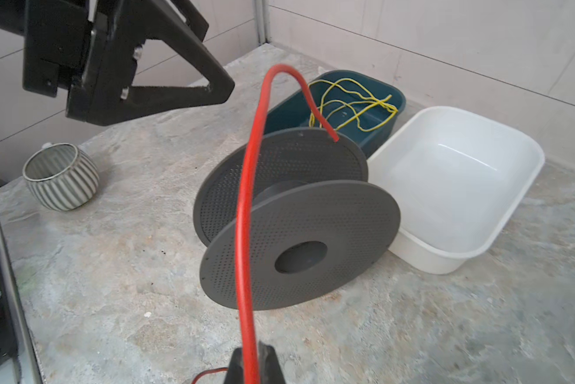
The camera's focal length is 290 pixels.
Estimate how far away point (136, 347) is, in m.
0.356
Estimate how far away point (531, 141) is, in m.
0.389
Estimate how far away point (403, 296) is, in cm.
35.5
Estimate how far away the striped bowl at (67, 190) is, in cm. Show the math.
Physical size ≈ 11.3 cm
Opposite edges: (39, 151), (84, 203)
Size in the image = √((84 - 39)² + (203 - 151)²) = 69 px
Distance = focal length · physical size / size in the image = 290 · 11.3 / 69 = 47.5 cm
